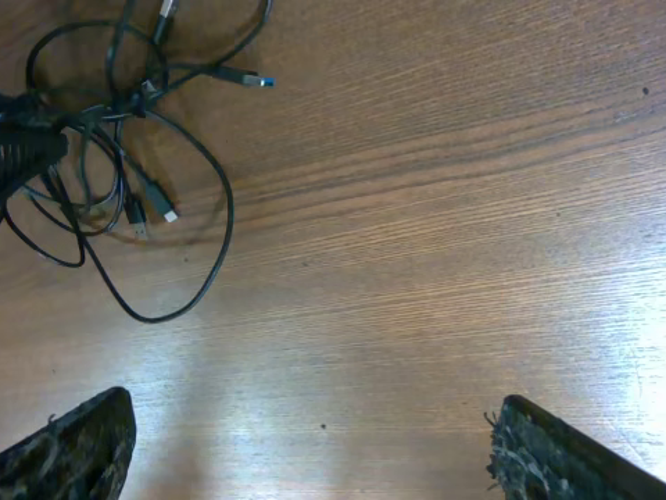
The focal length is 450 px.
- Give the depth of the spot at pixel column 31, row 345 relative to the camera. Round it. Spell it out.
- Forty-three centimetres.
- Say how far the spot at pixel column 31, row 345 is from the spot at pixel column 64, row 440. Round it. Spell it out.
- Forty-four centimetres.
- How far away from the viewer does the spot at pixel column 569, row 474 sit? Round it. Spell it out.
- Seven centimetres.
- The spot at pixel column 110, row 195 to the spot at pixel column 88, row 147, how far? Round it. Spell it out.
- Four centimetres.
- Find the depth of the spot at pixel column 336, row 277. Round it. Spell it out.
- Thirty-one centimetres.
- whats closer to the camera the spot at pixel column 625, row 229 or the spot at pixel column 88, row 147
- The spot at pixel column 625, row 229.
- is the spot at pixel column 110, row 195 nearer to camera compared to the spot at pixel column 64, row 440
Return a boolean.
- False
